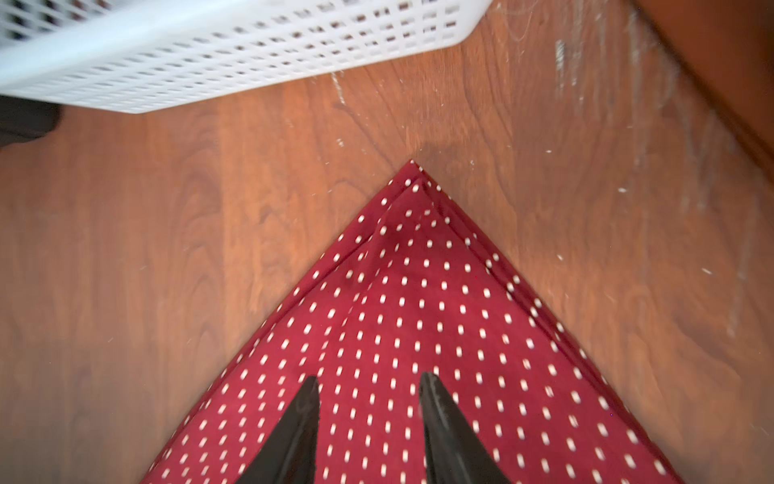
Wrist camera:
Input: how far sideways is the dark red polka-dot skirt from the tool tip
Report lengths in millimeters. No need to be exact.
Output: Right: 21 mm
Input: how far ahead along the gripper direction is the dark red polka-dot skirt
Report lengths in millimeters. No need to be exact.
Output: 79 mm
